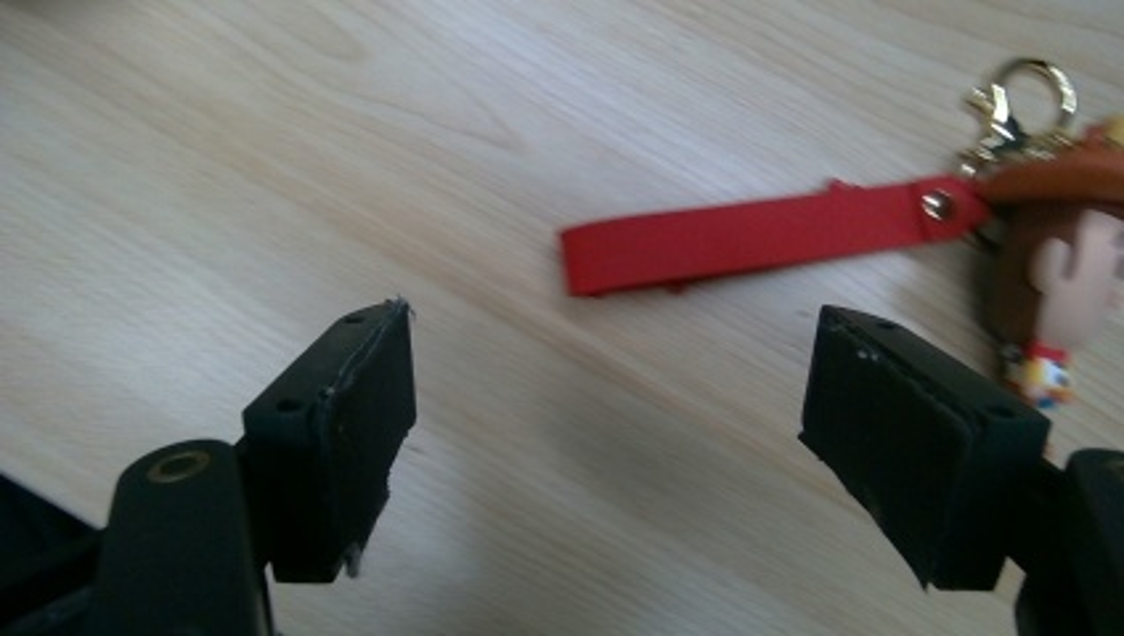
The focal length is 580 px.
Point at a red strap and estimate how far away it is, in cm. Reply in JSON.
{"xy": [669, 247], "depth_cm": 13.7}
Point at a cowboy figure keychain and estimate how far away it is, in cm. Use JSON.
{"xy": [1040, 178], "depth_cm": 12.9}
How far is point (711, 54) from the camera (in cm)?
15.4
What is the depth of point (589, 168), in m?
0.150
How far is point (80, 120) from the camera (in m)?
0.149
